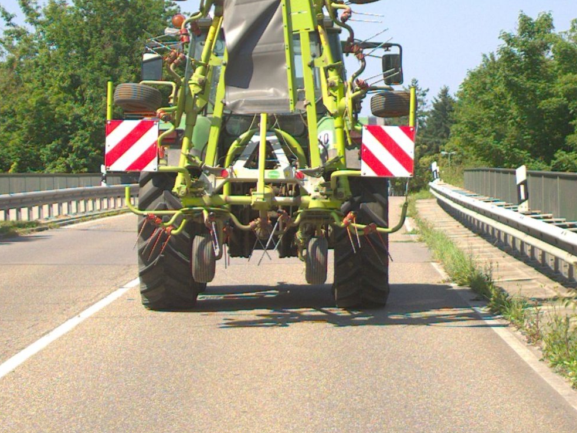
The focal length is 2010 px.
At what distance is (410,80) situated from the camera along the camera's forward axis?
16664 mm

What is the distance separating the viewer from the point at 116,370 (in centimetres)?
1317

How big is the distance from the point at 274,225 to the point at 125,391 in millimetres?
4608

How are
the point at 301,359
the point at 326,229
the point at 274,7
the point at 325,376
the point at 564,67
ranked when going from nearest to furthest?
the point at 325,376, the point at 301,359, the point at 274,7, the point at 326,229, the point at 564,67

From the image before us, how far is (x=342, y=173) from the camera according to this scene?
16468 mm

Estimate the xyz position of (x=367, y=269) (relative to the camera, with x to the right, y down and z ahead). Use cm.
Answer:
(71, 47, 1787)

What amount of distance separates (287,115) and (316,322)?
2.28m

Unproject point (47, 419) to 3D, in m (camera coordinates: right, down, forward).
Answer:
(-1.30, 1.08, 10.83)

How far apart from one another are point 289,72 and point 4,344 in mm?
3117

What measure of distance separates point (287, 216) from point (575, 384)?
6.09 meters

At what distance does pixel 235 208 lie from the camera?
1643cm

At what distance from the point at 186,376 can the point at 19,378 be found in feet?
3.49

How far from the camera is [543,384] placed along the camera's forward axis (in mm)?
12536

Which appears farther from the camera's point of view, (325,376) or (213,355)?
(213,355)

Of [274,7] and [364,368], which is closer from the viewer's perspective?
[364,368]

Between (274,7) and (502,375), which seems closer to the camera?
(502,375)

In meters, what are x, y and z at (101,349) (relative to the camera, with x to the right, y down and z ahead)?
(-1.34, 0.95, 14.48)

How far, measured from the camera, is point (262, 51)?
625 inches

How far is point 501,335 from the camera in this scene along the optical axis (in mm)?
15603

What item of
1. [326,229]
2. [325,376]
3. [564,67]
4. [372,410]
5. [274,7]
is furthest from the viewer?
[564,67]

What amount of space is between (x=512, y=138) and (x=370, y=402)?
5077 centimetres

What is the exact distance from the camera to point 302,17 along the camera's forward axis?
52.3ft

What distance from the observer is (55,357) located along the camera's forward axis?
13993 millimetres
